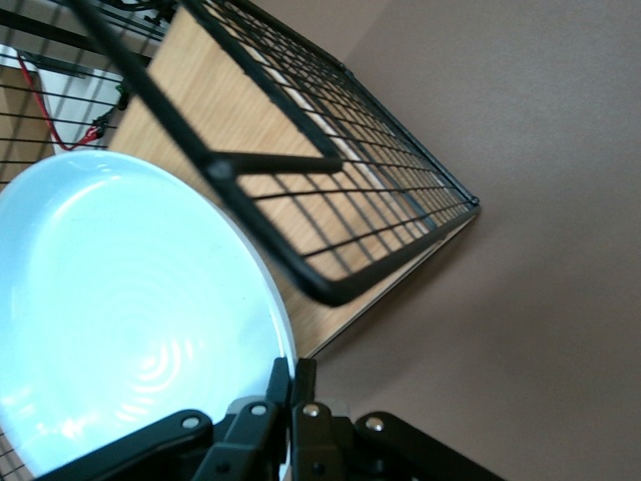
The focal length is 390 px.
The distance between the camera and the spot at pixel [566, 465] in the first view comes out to 10.9 inches.
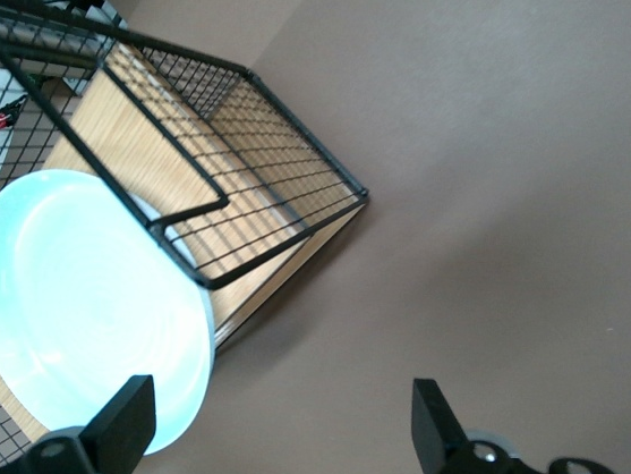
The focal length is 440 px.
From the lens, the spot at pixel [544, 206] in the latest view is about 13.1 inches away.
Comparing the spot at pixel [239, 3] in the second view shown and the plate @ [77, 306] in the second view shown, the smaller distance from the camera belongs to the plate @ [77, 306] in the second view shown.
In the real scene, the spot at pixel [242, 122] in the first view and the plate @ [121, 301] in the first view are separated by 4.4 inches, point to point.
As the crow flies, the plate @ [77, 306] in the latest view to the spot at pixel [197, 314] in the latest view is 3.8 inches.
